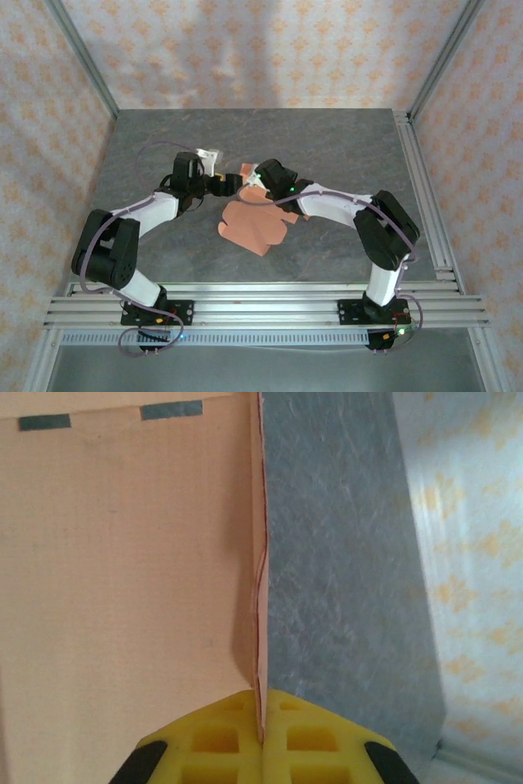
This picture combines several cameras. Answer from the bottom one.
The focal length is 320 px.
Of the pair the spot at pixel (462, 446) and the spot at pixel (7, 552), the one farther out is the spot at pixel (462, 446).
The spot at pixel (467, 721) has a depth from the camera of 22 inches.
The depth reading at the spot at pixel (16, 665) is 5 inches.
